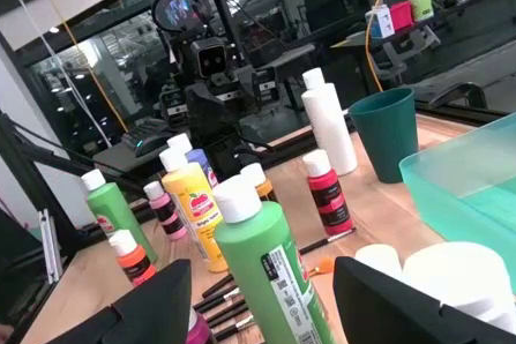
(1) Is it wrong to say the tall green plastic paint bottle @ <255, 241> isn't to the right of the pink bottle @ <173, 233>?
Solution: yes
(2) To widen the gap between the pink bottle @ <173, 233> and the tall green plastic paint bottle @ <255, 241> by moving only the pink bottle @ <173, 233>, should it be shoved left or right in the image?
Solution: left
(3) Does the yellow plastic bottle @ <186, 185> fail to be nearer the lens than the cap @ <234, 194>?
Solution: yes
